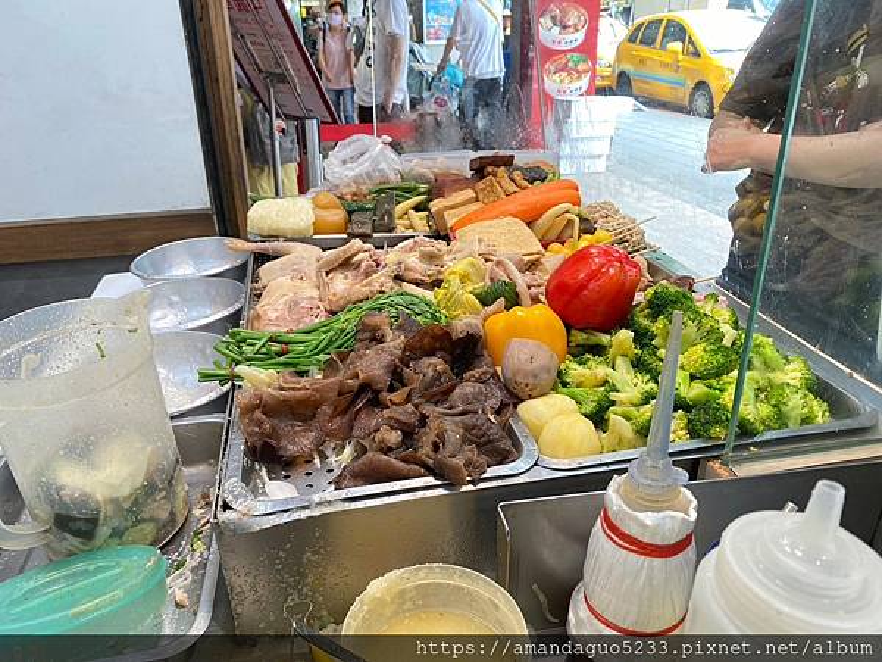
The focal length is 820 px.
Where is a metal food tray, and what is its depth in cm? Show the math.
Location: (826, 390)
Edges: (538, 464), (850, 393)
Apparent size = sqrt((850 - 538)^2 + (464 - 393)^2) = 320 px
True size: about 28.1 cm
Distance from the camera = focal length * true size / apparent size = 820 * 28.1 / 320 = 72.0 cm
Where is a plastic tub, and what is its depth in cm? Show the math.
Location: (434, 603)
Edges: (353, 603), (516, 605)
Apparent size = sqrt((516 - 353)^2 + (605 - 603)^2) = 163 px
True size: about 11.8 cm
Distance from the camera = focal length * true size / apparent size = 820 * 11.8 / 163 = 59.4 cm
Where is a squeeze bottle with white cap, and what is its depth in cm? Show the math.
Location: (643, 536)
Edges: (622, 633), (681, 315)
Apparent size = sqrt((681 - 622)^2 + (633 - 315)^2) = 323 px
True size: about 20.4 cm
Distance from the camera = focal length * true size / apparent size = 820 * 20.4 / 323 = 51.8 cm
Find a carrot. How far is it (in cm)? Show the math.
Location: (525, 203)
Edges: (453, 224), (578, 189)
Apparent size = sqrt((578 - 453)^2 + (224 - 189)^2) = 130 px
True size: about 20.6 cm
Distance from the camera = focal length * true size / apparent size = 820 * 20.6 / 130 = 129.9 cm
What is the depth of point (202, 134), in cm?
186.8
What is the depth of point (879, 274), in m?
0.698
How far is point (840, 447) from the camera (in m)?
0.702
